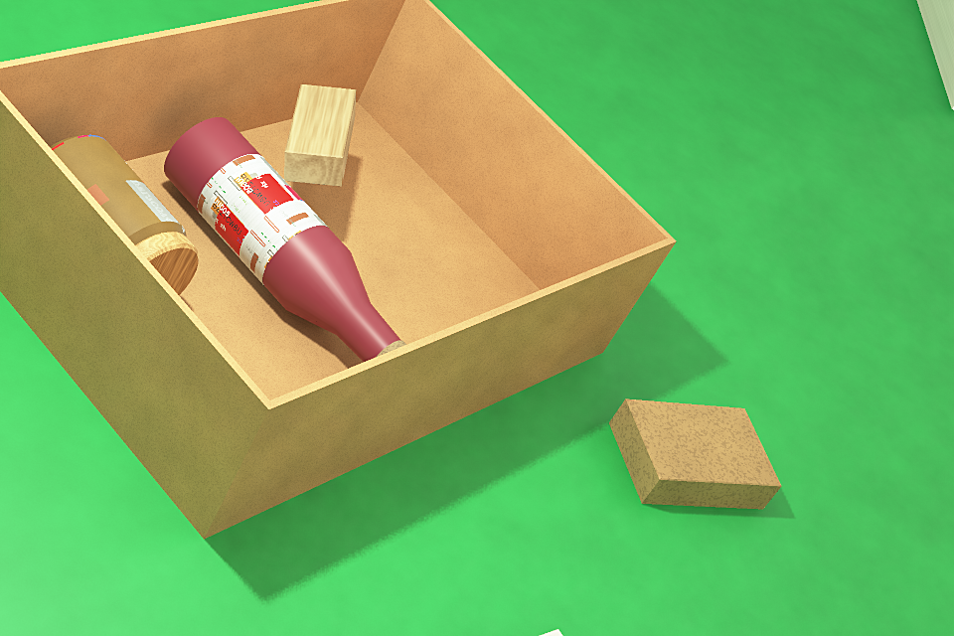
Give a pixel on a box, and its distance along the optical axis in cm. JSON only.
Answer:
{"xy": [694, 455], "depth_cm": 125.5}

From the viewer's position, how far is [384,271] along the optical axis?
1298mm

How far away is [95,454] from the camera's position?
106.8 centimetres

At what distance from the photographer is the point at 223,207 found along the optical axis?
121.4 cm

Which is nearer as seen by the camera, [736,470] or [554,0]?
[736,470]

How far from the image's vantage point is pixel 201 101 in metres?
1.277

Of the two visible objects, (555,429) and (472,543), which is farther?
(555,429)

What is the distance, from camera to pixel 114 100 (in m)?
1.202

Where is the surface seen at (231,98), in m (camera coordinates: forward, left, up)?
(1.301, 0.182, 0.162)

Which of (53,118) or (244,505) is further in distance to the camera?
(53,118)

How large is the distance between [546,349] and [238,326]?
0.217m

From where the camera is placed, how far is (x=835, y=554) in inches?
50.71

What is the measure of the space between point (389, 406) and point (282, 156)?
309mm

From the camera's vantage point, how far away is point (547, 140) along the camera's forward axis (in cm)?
131.5

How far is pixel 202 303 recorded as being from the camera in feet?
3.920

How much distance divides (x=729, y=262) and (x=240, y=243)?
0.476 meters

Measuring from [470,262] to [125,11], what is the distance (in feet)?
1.126

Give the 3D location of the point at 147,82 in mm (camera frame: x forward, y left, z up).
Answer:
(1214, 227, 162)
